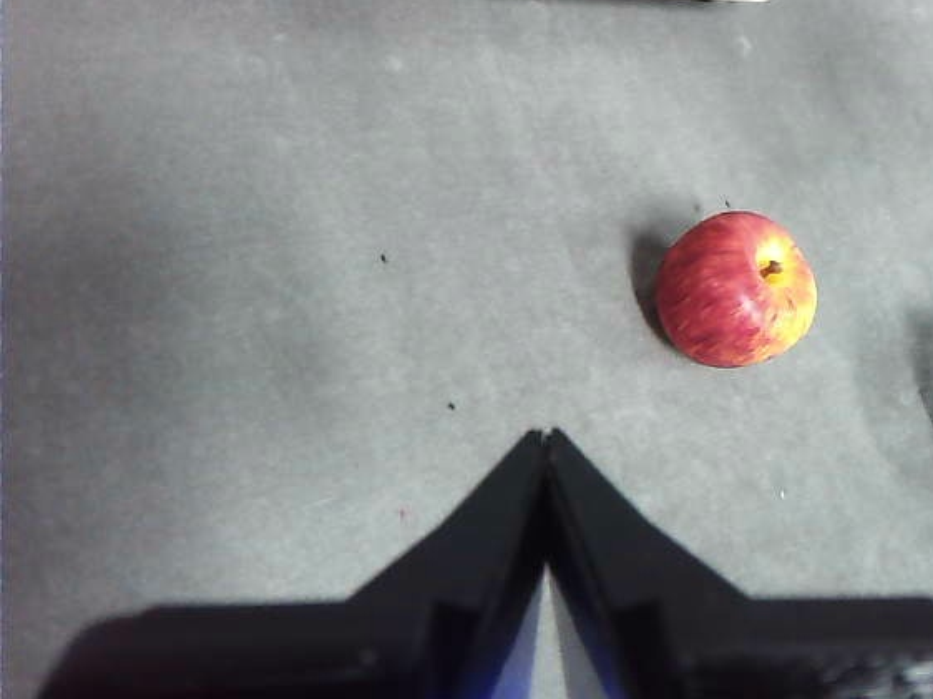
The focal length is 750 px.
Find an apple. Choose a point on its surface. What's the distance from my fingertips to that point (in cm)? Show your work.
Where the fingertips would meet: at (549, 482), depth ≈ 12.3 cm
Apple: at (736, 288), depth ≈ 35.3 cm
Ahead = object depth - fingertip depth = 35.3 - 12.3 = 23.0 cm
Right of the fingertips ≈ 8.9 cm
Down from the fingertips ≈ -3.6 cm
Total distance = √(ahead² + right² + down²) = √(23.0² + 8.9² + (-3.6)²) = 24.9 cm
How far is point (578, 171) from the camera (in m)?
0.403
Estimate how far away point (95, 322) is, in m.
0.276
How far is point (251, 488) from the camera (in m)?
0.281
